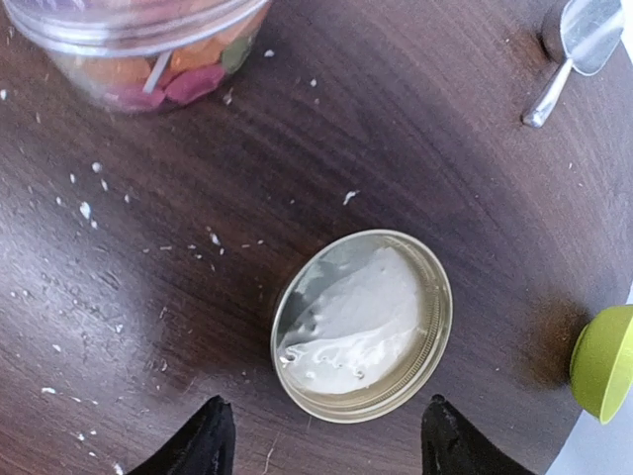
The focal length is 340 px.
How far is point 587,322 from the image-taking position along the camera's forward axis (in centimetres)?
24.0

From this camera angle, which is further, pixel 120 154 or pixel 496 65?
pixel 496 65

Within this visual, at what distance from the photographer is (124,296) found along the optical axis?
0.11 meters

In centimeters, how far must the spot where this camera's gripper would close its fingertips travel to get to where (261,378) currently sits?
4.4

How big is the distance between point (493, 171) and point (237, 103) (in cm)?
13.8

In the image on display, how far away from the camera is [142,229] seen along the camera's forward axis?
0.351ft

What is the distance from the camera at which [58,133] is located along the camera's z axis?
92 mm

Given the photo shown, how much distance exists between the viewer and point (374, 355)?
14.5 cm

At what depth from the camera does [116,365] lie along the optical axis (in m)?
0.10

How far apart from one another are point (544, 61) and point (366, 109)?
175 mm

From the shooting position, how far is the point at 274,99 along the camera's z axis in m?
0.12

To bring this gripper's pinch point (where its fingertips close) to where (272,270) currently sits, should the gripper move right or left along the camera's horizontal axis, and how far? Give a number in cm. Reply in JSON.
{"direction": "left", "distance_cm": 2.0}

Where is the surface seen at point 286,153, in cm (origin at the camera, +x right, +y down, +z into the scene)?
(-1.3, -3.1, 12.5)

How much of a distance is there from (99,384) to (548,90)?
281 mm

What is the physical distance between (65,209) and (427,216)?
152 millimetres

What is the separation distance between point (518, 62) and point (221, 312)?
22.9 cm

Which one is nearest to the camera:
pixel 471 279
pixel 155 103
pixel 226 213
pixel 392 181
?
pixel 155 103

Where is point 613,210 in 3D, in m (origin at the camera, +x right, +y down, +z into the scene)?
(0.296, -0.025, 0.249)

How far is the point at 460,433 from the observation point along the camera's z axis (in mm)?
66

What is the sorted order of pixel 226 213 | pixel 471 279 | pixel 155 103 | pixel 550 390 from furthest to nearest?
pixel 550 390 → pixel 471 279 → pixel 226 213 → pixel 155 103

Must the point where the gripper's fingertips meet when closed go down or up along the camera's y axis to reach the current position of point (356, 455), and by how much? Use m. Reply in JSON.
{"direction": "down", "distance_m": 0.060}

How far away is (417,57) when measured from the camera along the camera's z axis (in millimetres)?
145

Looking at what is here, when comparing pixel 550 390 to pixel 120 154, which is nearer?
pixel 120 154

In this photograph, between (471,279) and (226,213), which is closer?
(226,213)

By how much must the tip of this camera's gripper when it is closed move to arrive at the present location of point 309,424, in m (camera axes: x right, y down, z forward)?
(-0.007, 0.032, 0.045)

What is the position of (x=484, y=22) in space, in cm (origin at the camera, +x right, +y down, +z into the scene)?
(10.2, -13.3, 16.4)

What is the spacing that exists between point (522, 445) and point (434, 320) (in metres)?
0.20
